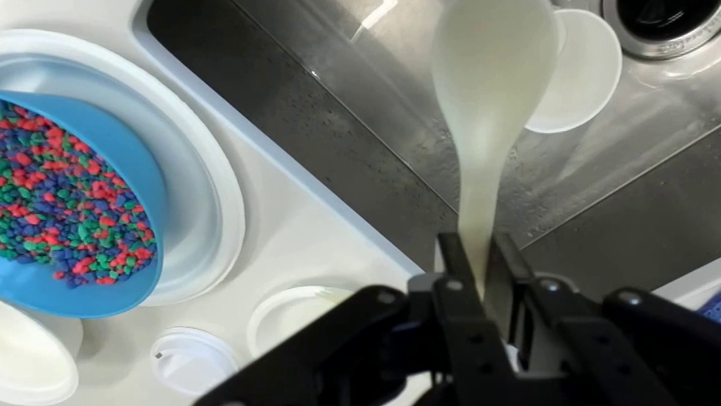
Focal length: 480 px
The point at (285, 112) from the point at (237, 263), distance? Measure in centimetres.
The point at (285, 112) and the point at (237, 263) sit about 13.9cm from each other.
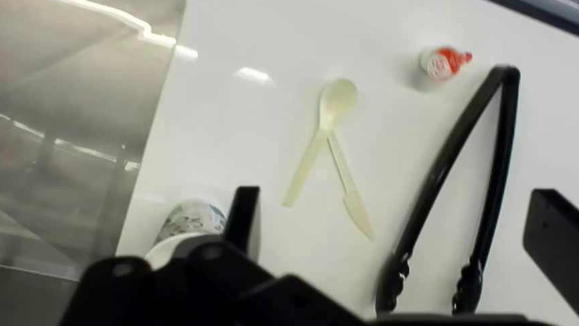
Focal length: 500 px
The point at (44, 275) from the point at (288, 87), distance? Measure in centimetres.
The point at (44, 275) and the point at (288, 87) sit about 34.2cm from each other.
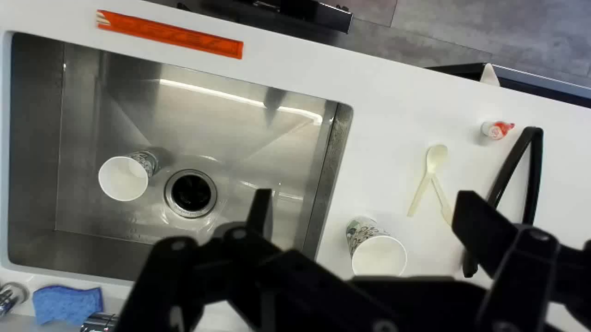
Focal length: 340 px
The point at (181, 50) from the point at (206, 144), distance? Measure in centimetres.
The point at (181, 50) and the point at (206, 144) sit about 24.0cm from each other.
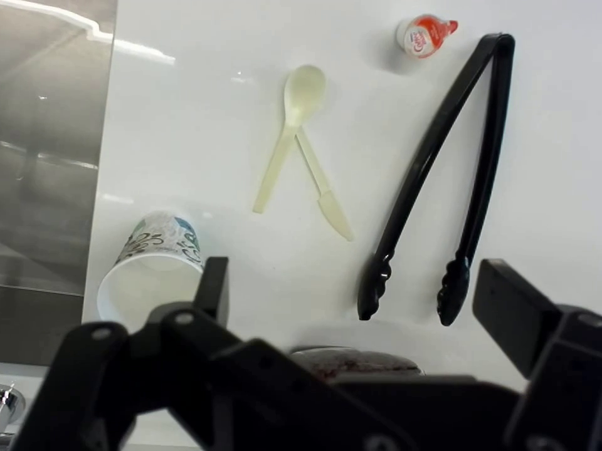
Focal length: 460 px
The point at (466, 69) from the point at (163, 425), distance? Measure in centimetres.
The point at (466, 69) and the point at (163, 425) sit about 51.3cm from each other.
